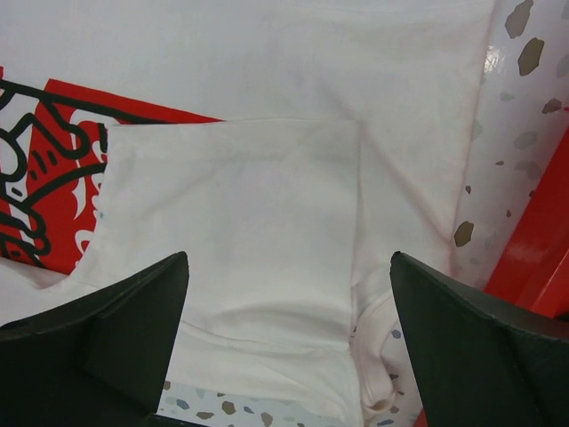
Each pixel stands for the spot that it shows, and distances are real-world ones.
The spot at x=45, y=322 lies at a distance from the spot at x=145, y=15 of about 219 mm.
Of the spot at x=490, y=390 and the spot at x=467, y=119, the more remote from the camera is the spot at x=467, y=119.
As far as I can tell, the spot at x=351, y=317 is 294 mm from the camera.
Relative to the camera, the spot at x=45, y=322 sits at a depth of 75 mm.
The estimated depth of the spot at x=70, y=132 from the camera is 262 mm.
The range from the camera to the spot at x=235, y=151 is 252 mm.
